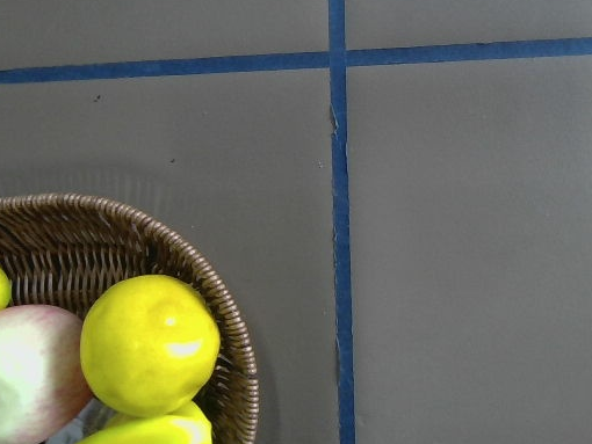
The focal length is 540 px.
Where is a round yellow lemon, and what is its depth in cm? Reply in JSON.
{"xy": [151, 334], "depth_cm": 28.0}
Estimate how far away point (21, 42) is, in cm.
35.6
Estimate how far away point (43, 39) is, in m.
0.354
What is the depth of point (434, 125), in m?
0.330
